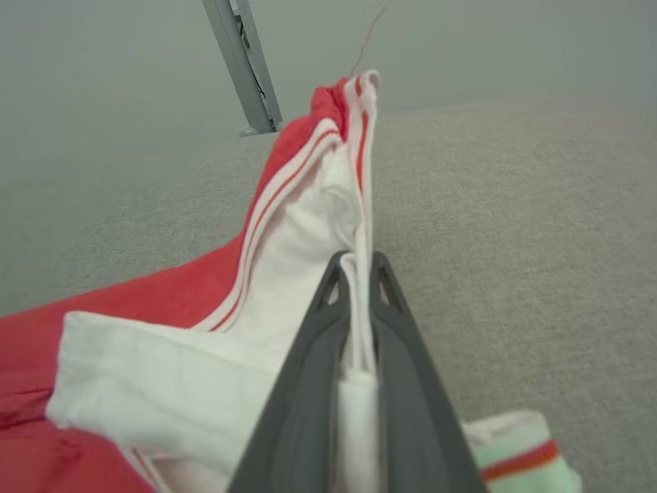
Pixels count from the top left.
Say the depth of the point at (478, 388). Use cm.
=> 12.9 cm from the camera.
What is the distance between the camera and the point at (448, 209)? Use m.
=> About 0.203 m.
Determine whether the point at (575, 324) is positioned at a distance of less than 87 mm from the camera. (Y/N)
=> N.
